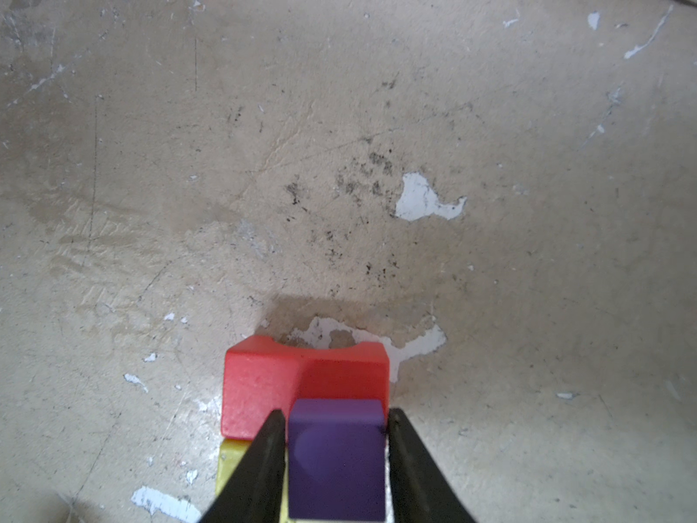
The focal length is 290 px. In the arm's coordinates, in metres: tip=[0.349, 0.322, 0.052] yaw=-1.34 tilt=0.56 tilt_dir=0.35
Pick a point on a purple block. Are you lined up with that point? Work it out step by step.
Purple block: pixel (336, 429)
Spot straight below the gripper: (331, 427)
Error right in the image ≈ 0.003 m
Error up in the image ≈ 0.002 m
Image right, in the arm's axes = (cos(yaw), sin(yaw)) = (cos(-1.34), sin(-1.34)) = (0.229, -0.973)
Image up, in the arm's axes = (-sin(yaw), cos(yaw)) = (0.973, 0.229)
Move = error right × image right + error up × image up = 0.003 × (0.229, -0.973) + 0.002 × (0.973, 0.229) = (0.003, -0.002) m
Target = tip + move = (0.349, 0.322) + (0.003, -0.002) = (0.352, 0.320) m
Distance to move = √(0.003² + (-0.002)²) = 0.004 m
Lined up (within 0.02 m)? 0.004 < 0.02, so yes
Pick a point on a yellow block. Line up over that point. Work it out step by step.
Yellow block: pixel (232, 449)
Spot straight below the gripper: (331, 427)
Error right in the image ≈ -0.037 m
Error up in the image ≈ -0.012 m
Image right, in the arm's axes = (cos(yaw), sin(yaw)) = (cos(-1.34), sin(-1.34)) = (0.229, -0.973)
Image up, in the arm's axes = (-sin(yaw), cos(yaw)) = (0.973, 0.229)
Move = error right × image right + error up × image up = -0.037 × (0.229, -0.973) + (-0.012) × (0.973, 0.229) = (-0.020, 0.033) m
Target = tip + move = (0.349, 0.322) + (-0.020, 0.033) = (0.329, 0.355) m
Distance to move = √((-0.020)² + 0.033²) = 0.039 m
Lined up already (within 0.02 m)? 0.039 ≥ 0.02, so no
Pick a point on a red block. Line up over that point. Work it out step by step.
Red block: pixel (272, 373)
Spot straight below the gripper: (331, 427)
Error right in the image ≈ -0.022 m
Error up in the image ≈ 0.013 m
Image right, in the arm's axes = (cos(yaw), sin(yaw)) = (cos(-1.34), sin(-1.34)) = (0.229, -0.973)
Image up, in the arm's axes = (-sin(yaw), cos(yaw)) = (0.973, 0.229)
Move = error right × image right + error up × image up = -0.022 × (0.229, -0.973) + 0.013 × (0.973, 0.229) = (0.008, 0.024) m
Target = tip + move = (0.349, 0.322) + (0.008, 0.024) = (0.357, 0.346) m
Distance to move = √(0.008² + 0.024²) = 0.025 m
Lined up already (within 0.02 m)? 0.025 ≥ 0.02, so no
